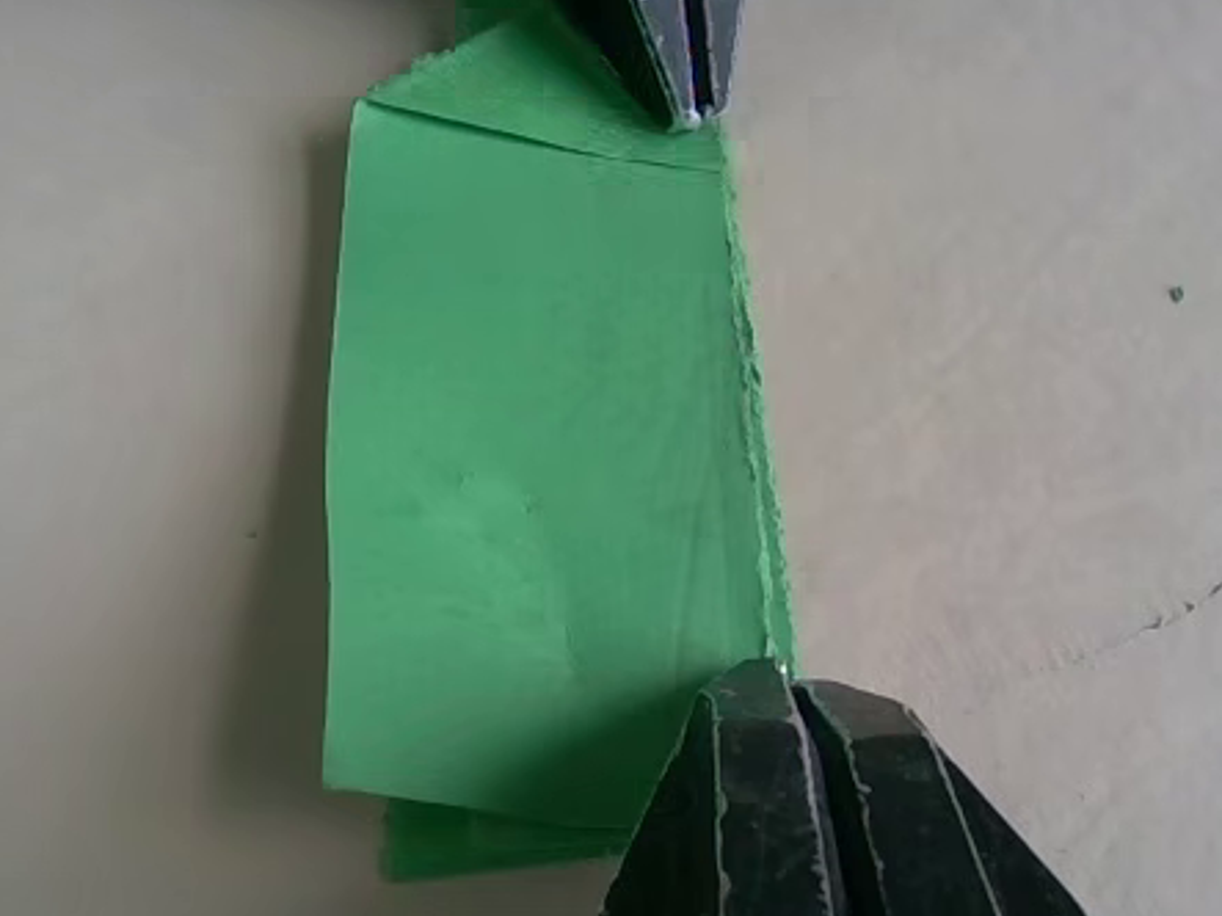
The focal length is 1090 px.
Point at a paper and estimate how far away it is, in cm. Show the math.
Pixel: (558, 533)
Endpoints: (329, 441), (762, 441)
Apparent size = 762 - 329 = 433 px
Actual size ≈ 4.5 cm
Depth = focal length · actual size / apparent size = 1090 · 4.5 / 433 = 11.3 cm
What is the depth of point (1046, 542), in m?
0.121
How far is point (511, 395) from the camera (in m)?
0.113
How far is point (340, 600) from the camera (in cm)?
10.3
